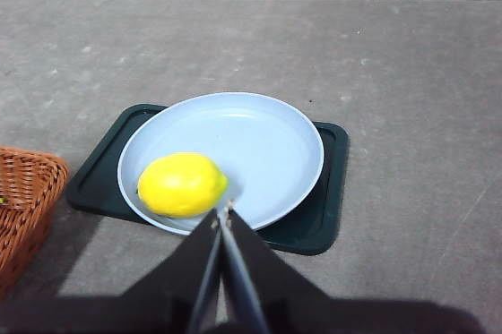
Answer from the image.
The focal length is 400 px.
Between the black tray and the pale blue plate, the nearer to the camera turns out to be the black tray.
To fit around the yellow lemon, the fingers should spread 8 centimeters.
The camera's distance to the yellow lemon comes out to 34 centimeters.
